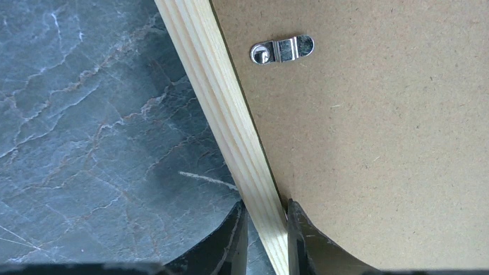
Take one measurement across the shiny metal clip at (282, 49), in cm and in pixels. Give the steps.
Actual span ~ 2.5 cm
Opposite edges: (249, 56), (313, 44)
Span in pixels = sqrt((313 - 249)**2 + (56 - 44)**2) = 65 px
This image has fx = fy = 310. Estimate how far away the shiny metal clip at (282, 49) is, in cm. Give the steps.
Distance = focal length * actual span / span in pixels = 310 * 2.5 / 65 = 11.9 cm
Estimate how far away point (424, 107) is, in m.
0.146
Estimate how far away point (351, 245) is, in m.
0.185
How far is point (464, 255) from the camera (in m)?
0.220
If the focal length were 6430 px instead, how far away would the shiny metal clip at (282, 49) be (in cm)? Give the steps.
Distance = focal length * actual span / span in pixels = 6430 * 2.5 / 65 = 247.3 cm
